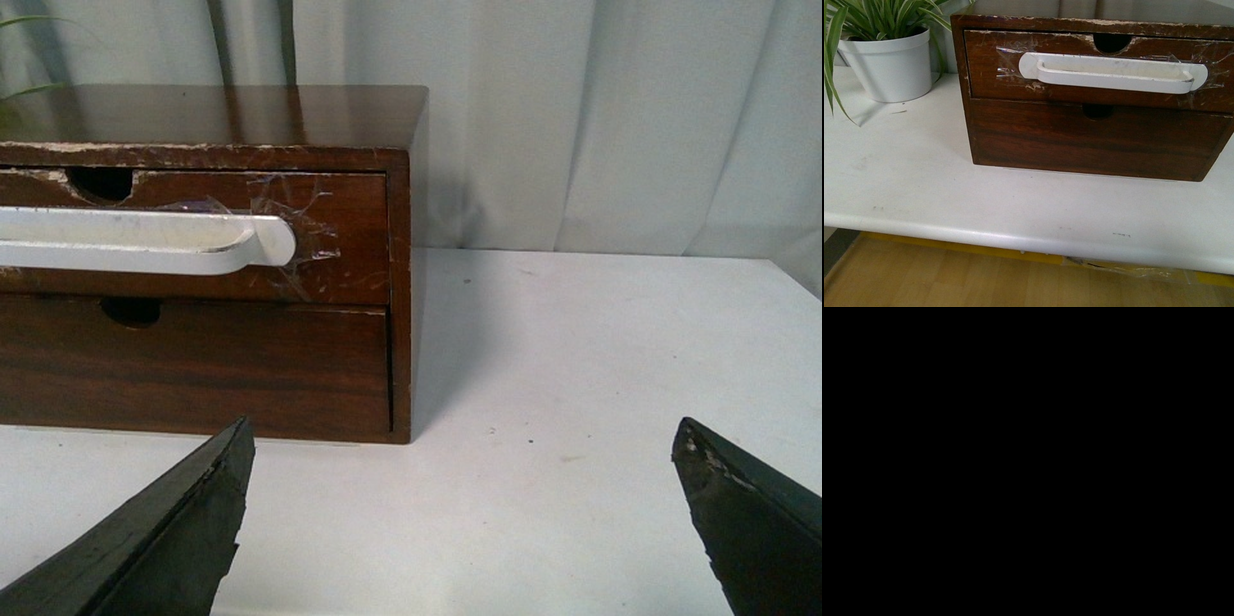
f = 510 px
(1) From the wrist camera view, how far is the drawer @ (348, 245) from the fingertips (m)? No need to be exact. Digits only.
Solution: 0.20
